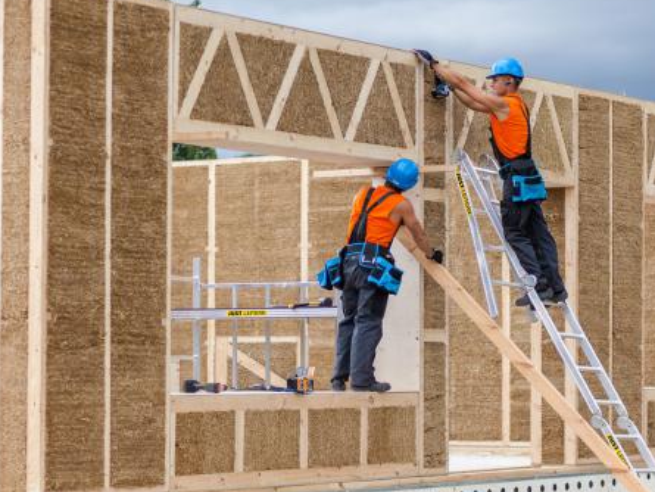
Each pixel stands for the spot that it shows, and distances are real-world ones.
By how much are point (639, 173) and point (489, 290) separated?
10.7 ft

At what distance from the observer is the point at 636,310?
52.3 feet

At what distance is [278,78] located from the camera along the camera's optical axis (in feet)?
40.7

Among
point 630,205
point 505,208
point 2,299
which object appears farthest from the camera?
point 630,205

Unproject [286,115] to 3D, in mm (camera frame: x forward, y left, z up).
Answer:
(12421, 280, 885)

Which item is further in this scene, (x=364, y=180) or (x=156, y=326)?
(x=364, y=180)

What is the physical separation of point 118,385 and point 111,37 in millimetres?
2108

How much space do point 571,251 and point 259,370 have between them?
196 inches

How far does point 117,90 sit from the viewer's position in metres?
11.2

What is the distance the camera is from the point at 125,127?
11214 mm

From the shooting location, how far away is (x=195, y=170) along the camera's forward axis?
19610 millimetres

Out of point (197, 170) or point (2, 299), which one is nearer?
point (2, 299)

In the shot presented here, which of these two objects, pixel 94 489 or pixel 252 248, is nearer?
pixel 94 489

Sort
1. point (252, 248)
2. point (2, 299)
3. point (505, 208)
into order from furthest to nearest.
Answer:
point (252, 248) → point (505, 208) → point (2, 299)

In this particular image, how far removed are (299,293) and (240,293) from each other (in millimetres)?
1042

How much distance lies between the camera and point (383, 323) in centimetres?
1349

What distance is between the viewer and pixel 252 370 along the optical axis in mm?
19162

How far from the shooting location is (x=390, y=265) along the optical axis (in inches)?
499

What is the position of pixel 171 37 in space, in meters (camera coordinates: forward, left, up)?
(11.54, 0.98, 1.31)

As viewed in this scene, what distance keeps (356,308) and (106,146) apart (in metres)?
2.54

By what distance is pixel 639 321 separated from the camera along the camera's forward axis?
52.4 ft

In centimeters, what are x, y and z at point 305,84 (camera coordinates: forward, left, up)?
(1260, 15, 111)

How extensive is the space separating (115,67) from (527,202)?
3.50 meters
